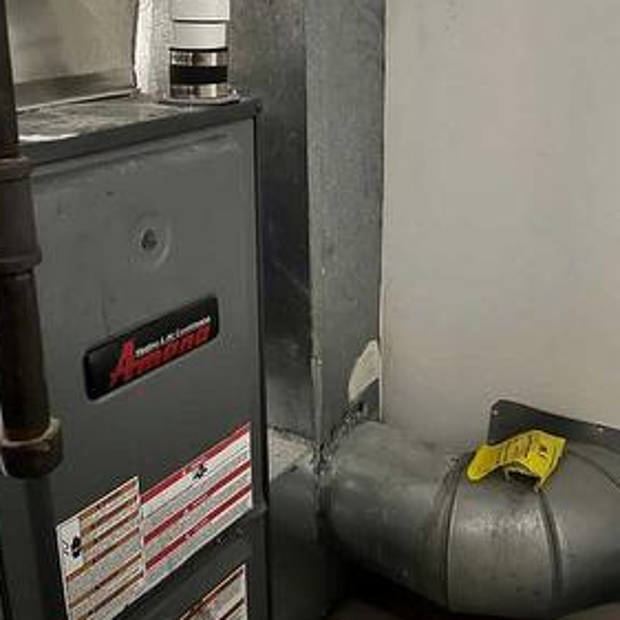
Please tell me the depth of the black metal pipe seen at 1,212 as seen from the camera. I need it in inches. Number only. 29.5
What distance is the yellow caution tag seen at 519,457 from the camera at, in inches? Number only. 53.7
